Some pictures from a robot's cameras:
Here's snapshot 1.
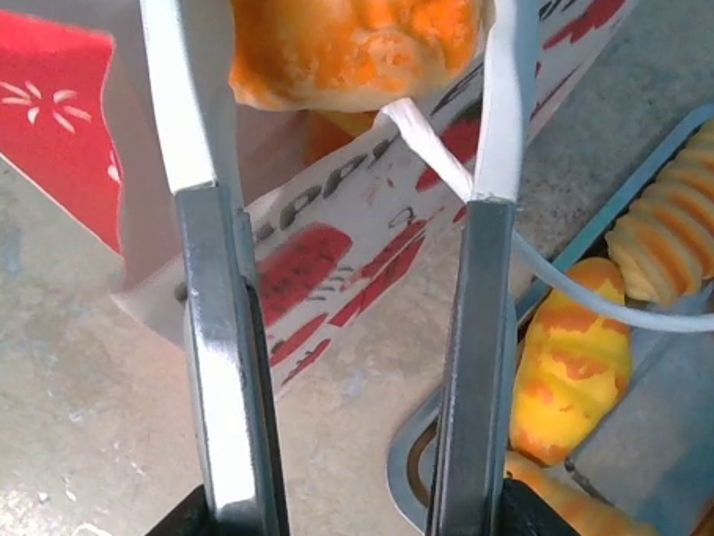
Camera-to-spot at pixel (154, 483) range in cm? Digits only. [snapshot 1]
35.0
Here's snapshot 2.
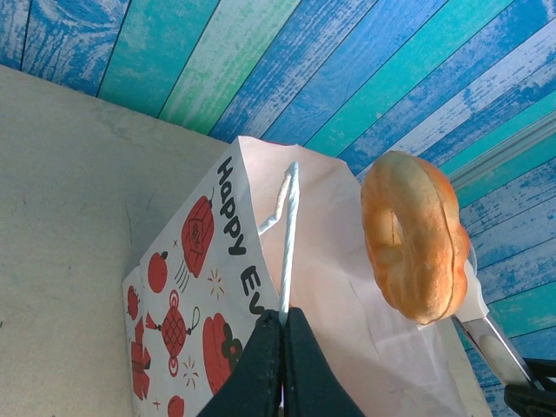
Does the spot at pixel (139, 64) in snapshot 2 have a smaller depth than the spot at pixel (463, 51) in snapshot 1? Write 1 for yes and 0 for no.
0
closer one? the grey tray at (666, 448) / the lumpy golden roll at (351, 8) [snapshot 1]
lumpy golden roll
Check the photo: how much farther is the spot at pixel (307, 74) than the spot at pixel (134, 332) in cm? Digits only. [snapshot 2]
22.4
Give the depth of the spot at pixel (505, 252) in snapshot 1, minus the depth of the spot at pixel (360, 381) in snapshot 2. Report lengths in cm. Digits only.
-18.7
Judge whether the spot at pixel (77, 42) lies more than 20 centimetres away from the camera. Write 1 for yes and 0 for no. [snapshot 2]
1
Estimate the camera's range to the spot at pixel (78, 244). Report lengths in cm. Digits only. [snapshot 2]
37.9
